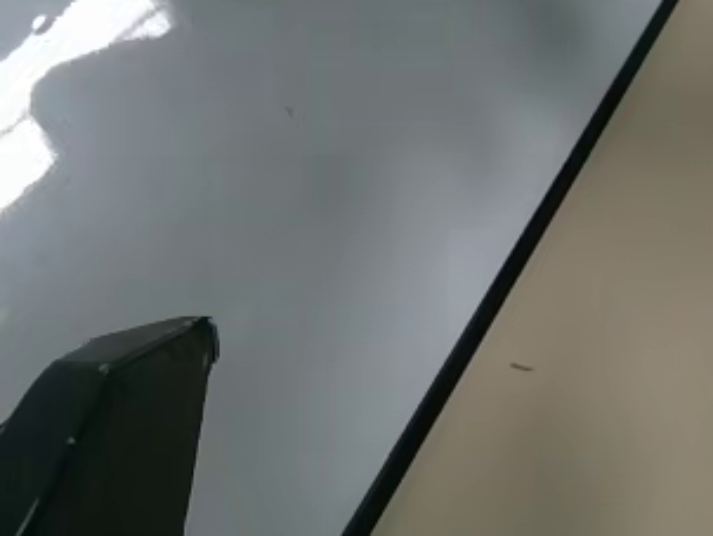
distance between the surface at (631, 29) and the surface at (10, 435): 21 cm.
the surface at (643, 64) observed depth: 24 cm.
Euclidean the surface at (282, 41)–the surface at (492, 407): 9 cm.
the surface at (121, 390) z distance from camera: 8 cm.
